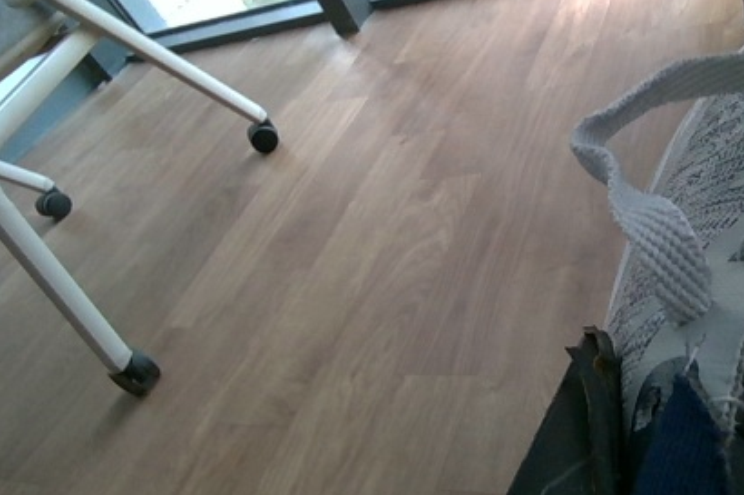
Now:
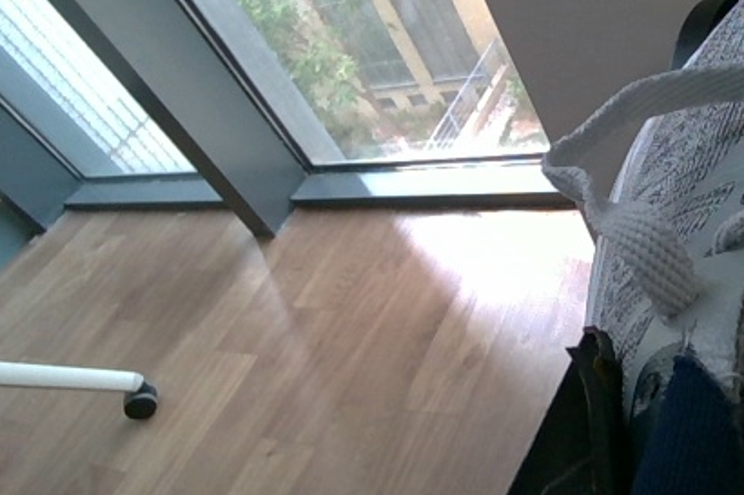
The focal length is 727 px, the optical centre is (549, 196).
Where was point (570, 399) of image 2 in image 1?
on the gripper
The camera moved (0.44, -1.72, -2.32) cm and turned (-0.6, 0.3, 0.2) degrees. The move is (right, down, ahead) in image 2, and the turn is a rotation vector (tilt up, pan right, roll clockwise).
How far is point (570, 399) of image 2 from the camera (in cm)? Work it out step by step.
In image 1: it moves with the camera, so can't triangulate
Estimated depth ~ 8.0 cm
